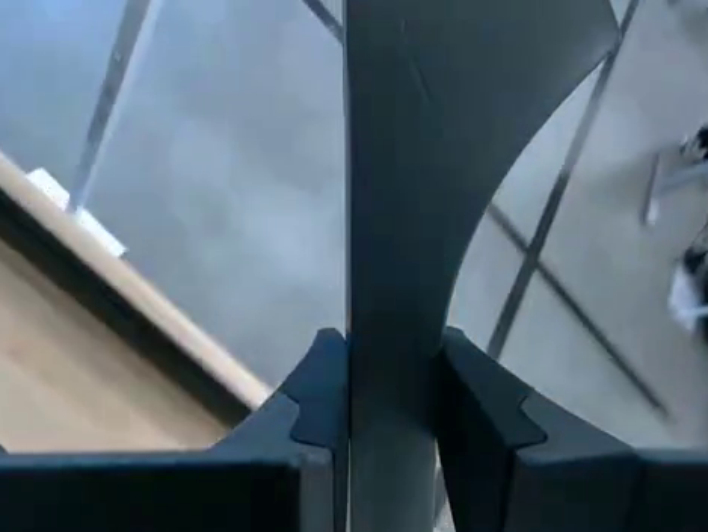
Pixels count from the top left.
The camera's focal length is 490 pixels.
The camera is separated from pixel (266, 303) by 1.36 m.
The camera's distance to pixel (619, 330) comes out to 2.42 m.
For pixel (456, 71) versus pixel (578, 286), the deeper object is pixel (578, 286).
The distance from the camera to pixel (210, 44) is 1.48 m.
The direct distance between pixel (619, 330) and pixel (456, 71) works out to 2.69 m.
